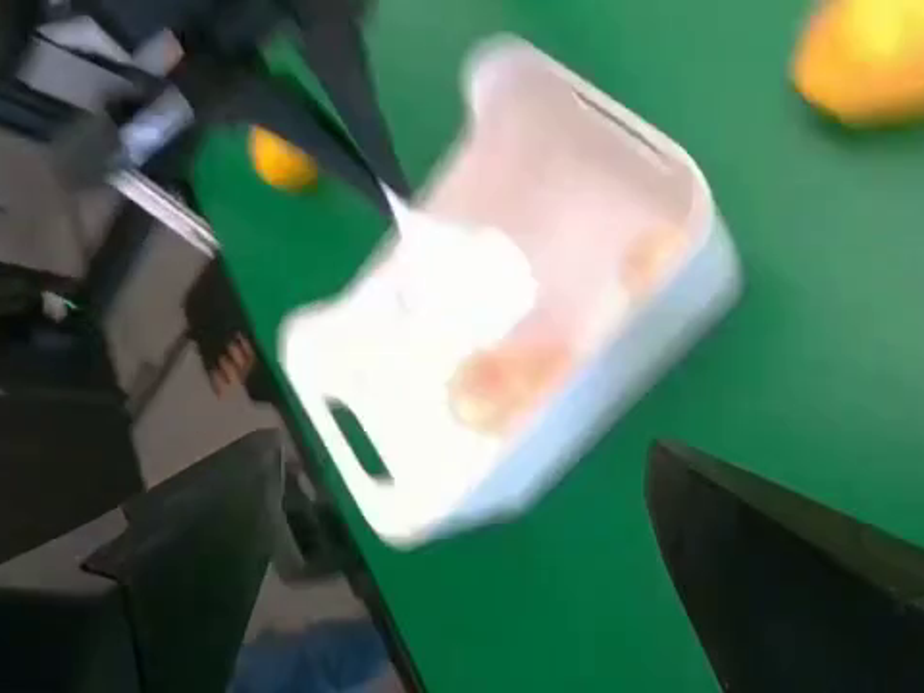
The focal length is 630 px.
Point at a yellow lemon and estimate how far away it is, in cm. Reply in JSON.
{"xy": [276, 162], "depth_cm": 45.8}
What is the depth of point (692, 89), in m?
0.29
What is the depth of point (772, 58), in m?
0.27
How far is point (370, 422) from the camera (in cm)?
33.1
